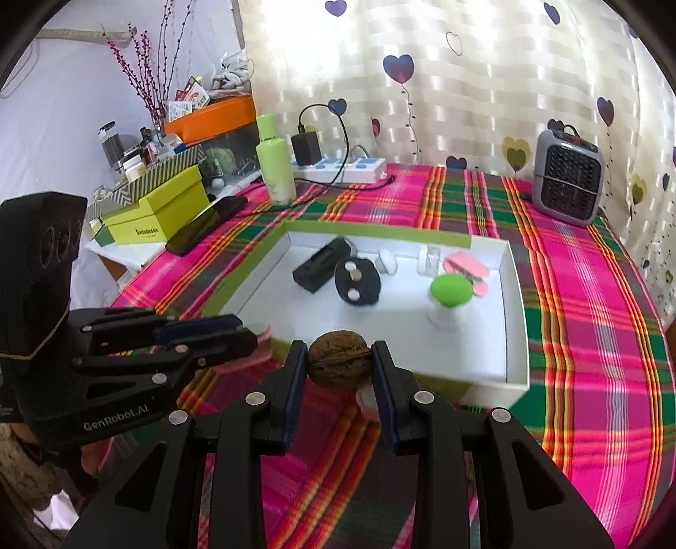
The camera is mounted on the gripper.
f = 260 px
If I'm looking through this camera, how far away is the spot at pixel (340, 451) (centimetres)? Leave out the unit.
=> 13.8
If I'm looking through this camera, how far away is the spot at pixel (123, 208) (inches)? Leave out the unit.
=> 14.9
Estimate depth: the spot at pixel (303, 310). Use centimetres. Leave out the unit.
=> 23.1
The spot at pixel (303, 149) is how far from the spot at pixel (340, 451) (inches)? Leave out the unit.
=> 19.2
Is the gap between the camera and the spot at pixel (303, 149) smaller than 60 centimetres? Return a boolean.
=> True
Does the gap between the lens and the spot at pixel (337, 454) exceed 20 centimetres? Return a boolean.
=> False
